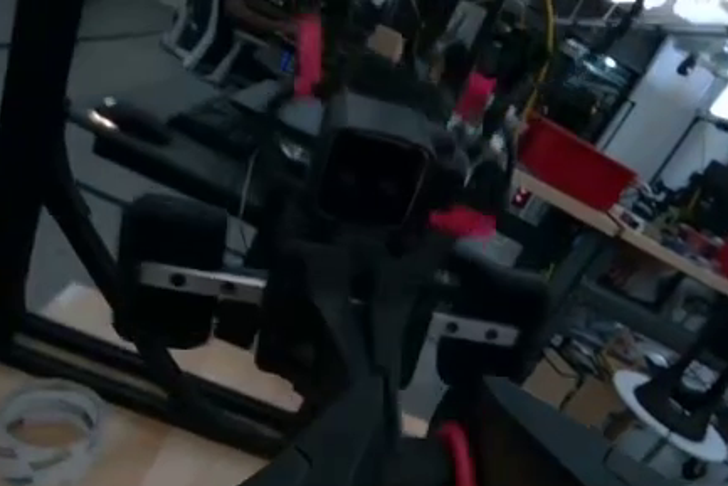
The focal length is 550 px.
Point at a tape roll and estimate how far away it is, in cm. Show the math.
Location: (56, 404)
Edges: (34, 485), (60, 381)
Size in the image = sqrt((60 - 34)^2 + (485 - 381)^2) = 107 px
Real size: about 10.1 cm
Depth = focal length * real size / size in the image = 550 * 10.1 / 107 = 51.9 cm
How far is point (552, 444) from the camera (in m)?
0.07
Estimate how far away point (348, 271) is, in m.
0.22
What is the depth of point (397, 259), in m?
0.23
